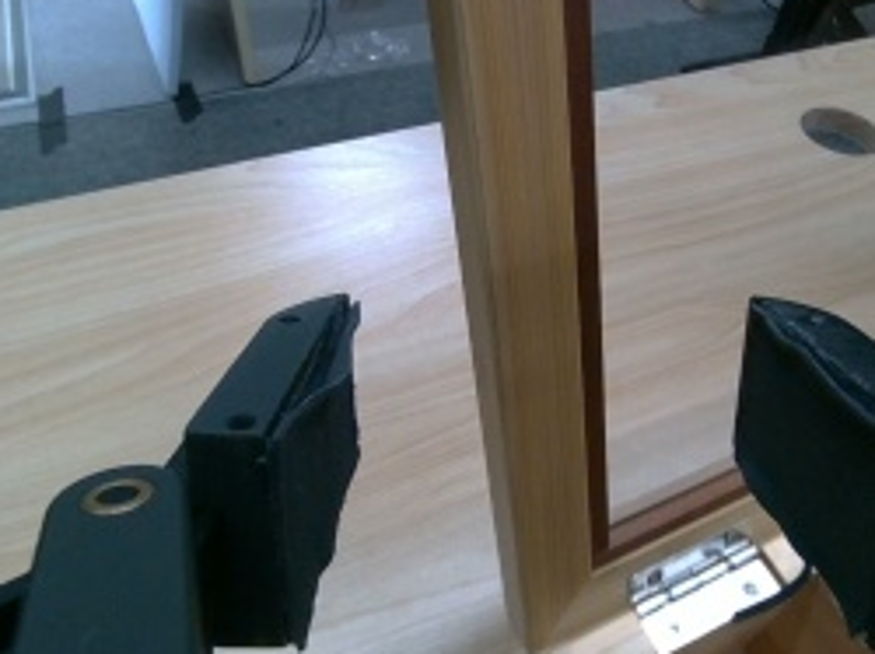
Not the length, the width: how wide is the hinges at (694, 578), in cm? About 1.9 cm.
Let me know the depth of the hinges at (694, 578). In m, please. 0.191 m, roughly.
